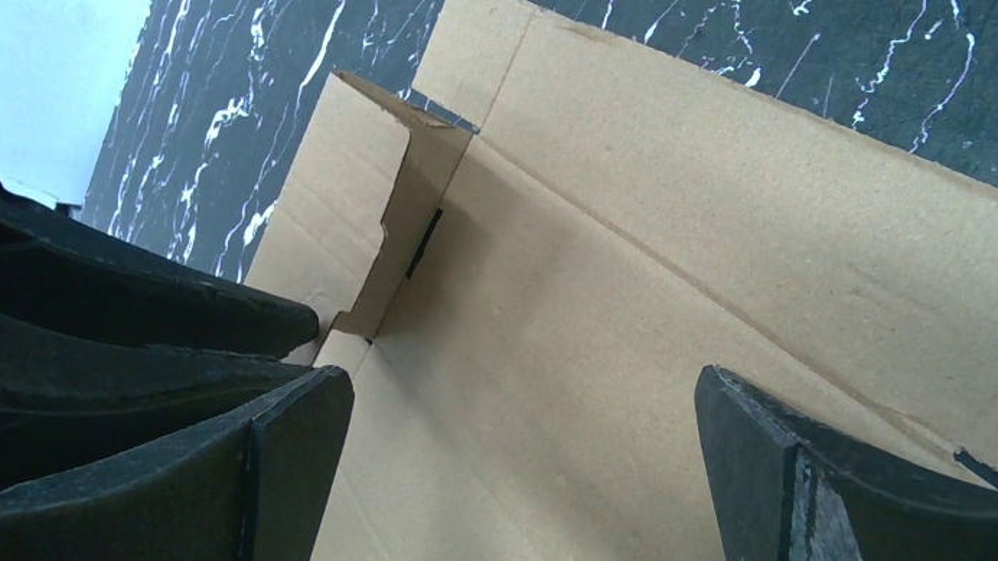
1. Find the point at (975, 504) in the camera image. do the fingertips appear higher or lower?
higher
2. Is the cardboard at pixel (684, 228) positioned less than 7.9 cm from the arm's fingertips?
yes
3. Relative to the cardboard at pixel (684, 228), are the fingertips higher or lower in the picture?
lower
